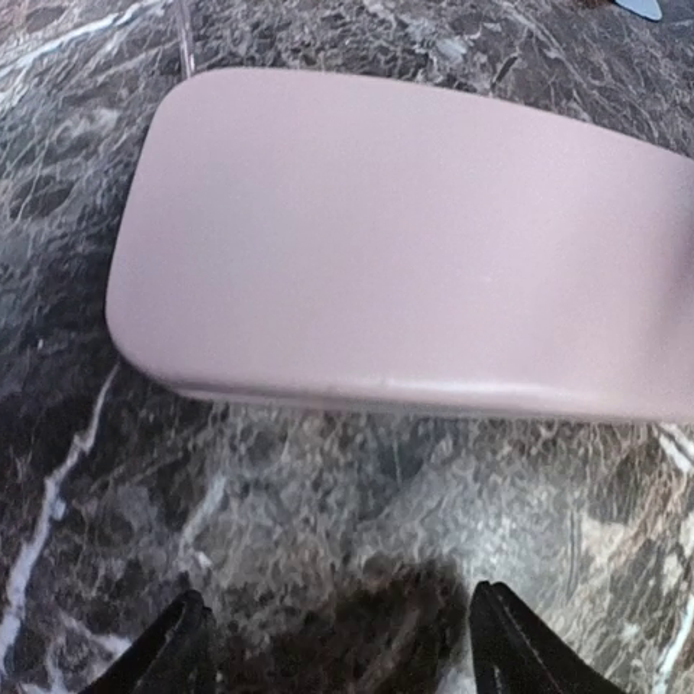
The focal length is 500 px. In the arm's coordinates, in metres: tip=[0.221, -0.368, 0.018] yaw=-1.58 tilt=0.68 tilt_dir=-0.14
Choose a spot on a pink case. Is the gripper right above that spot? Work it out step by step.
Pink case: at (340, 239)
Going straight down, the gripper lands at: (341, 603)
Offset right in the picture ≈ -0.003 m
Offset up in the picture ≈ 0.069 m
Picture right, in the arm's axes = (cos(yaw), sin(yaw)) = (cos(-1.58), sin(-1.58)) = (-0.009, -1.000)
Picture up, in the arm's axes = (-sin(yaw), cos(yaw)) = (1.000, -0.009)
Move = offset right × picture right + offset up × picture up = -0.003 × (-0.009, -1.000) + 0.069 × (1.000, -0.009) = (0.069, 0.002) m
Goal = tip + move = (0.221, -0.368) + (0.069, 0.002) = (0.290, -0.366) m
Length of the move = √(0.069² + 0.002²) = 0.069 m
Lined up (within 0.02 m)? 0.069 ≥ 0.02, so no
